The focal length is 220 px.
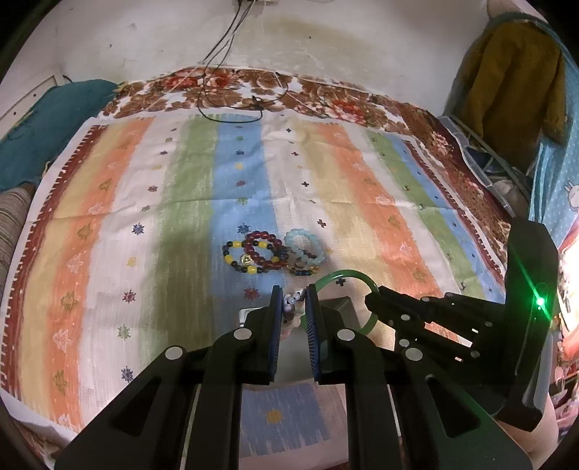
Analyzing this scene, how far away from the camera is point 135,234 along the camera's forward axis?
304 millimetres

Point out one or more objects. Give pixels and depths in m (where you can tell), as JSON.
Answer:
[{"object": "clear box", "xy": [485, 163]}, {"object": "teal cushion", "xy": [43, 123]}, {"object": "dark red bead bracelet", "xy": [262, 250]}, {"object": "pink bead bracelet", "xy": [291, 307]}, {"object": "striped cloth", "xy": [145, 217], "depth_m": 0.329}, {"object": "pale blue bead bracelet", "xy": [304, 246]}]

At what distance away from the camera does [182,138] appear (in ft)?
1.572

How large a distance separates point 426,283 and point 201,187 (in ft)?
1.607

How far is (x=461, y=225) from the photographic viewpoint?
21.75 inches

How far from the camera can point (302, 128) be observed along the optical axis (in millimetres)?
622

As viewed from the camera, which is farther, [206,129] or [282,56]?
[282,56]

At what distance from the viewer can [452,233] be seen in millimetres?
511

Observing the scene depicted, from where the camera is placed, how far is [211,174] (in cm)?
42.9

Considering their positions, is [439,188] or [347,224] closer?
[347,224]

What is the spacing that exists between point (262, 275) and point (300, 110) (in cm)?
63.5

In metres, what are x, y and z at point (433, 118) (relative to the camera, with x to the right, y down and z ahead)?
(0.771, -0.663, 0.909)

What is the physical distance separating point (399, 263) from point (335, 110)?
2.134 ft

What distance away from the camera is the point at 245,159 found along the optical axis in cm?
47.9

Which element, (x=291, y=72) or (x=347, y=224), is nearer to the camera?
(x=347, y=224)

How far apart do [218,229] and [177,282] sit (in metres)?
0.114

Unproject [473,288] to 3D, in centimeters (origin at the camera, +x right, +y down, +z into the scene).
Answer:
(44.9, 12.4, 40.9)

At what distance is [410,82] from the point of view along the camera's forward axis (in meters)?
0.831
